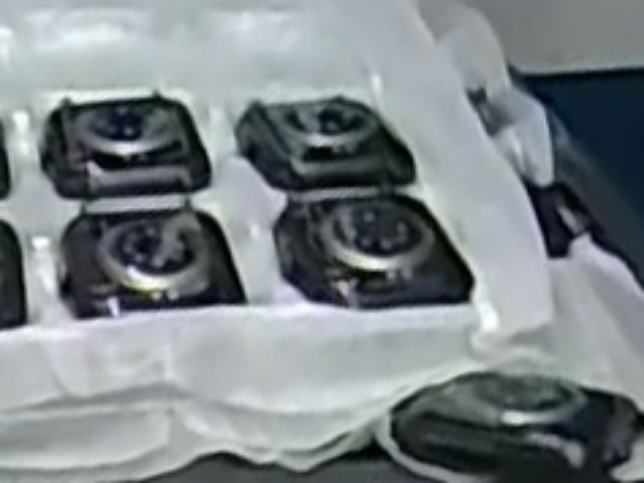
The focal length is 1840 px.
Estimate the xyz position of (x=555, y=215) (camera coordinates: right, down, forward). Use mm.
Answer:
(57, -6, 464)

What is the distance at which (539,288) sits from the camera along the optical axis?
1.295 ft

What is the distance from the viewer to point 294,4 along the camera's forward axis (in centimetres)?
53.2

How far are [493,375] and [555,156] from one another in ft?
0.421

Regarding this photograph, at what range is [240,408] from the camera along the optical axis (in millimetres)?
373

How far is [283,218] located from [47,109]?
0.072 m

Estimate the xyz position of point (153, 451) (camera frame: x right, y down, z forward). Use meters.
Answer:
(-0.033, 0.042, 0.363)

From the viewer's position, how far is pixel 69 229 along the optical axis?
41.0 cm

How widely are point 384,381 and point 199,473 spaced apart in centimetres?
4.4

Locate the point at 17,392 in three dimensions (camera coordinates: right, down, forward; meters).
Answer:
(-0.061, 0.030, 0.365)

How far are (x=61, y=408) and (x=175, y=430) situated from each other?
24 millimetres

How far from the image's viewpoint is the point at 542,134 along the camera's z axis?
48.9 cm

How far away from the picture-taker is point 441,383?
0.375 metres

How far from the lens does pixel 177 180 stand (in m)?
0.419

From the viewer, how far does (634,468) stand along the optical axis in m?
0.363

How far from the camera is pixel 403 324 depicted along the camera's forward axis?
38.2cm
